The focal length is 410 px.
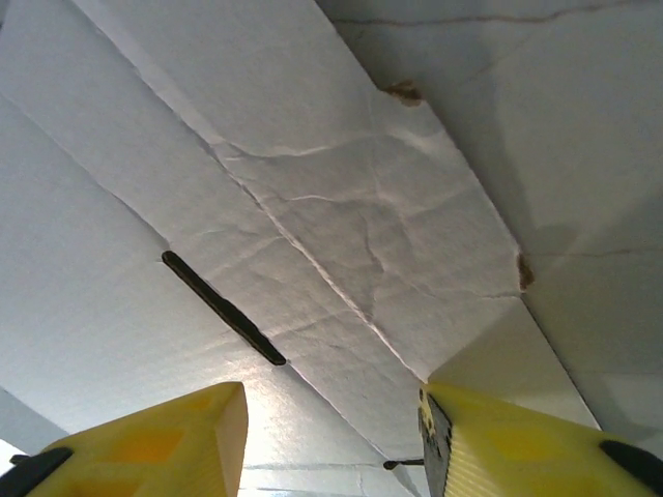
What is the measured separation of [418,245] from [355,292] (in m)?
0.020

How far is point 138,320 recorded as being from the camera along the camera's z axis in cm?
13.8

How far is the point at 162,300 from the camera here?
12.2 cm

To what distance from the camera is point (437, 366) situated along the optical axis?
0.282ft

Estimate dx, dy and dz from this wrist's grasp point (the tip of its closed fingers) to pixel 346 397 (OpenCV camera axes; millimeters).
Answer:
(4, 4, 16)

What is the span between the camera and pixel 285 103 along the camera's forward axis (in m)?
0.065

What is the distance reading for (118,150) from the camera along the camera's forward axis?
0.091 meters

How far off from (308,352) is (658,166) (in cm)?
8.1

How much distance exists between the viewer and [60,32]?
7.9cm

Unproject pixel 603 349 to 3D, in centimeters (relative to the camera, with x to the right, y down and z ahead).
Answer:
(4.5, 1.6, 6.5)

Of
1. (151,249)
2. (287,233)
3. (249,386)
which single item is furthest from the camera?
(249,386)

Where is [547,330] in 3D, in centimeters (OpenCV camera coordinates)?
(3.7, 1.4, 6.8)

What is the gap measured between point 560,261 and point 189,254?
0.081 metres

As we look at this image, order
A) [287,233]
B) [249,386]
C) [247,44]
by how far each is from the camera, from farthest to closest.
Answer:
[249,386] > [287,233] > [247,44]

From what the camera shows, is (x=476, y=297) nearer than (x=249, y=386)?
Yes

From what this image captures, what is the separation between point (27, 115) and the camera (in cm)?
9.9

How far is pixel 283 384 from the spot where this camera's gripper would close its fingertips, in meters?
0.031

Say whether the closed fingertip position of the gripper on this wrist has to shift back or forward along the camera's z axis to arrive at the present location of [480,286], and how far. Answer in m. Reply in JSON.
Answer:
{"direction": "back", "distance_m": 0.024}

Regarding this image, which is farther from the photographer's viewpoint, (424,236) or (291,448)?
(291,448)

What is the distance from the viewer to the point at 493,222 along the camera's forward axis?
6.1cm

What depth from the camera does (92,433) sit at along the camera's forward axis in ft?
0.223

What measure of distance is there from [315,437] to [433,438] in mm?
60

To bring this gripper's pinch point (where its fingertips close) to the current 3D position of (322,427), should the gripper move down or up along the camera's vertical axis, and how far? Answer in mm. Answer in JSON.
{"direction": "down", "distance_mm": 20}

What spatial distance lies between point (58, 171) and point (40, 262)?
5.4 cm

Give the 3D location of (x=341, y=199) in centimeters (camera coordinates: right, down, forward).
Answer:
(0.3, -0.9, 7.2)

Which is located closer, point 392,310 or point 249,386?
point 392,310

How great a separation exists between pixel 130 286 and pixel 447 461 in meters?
0.102
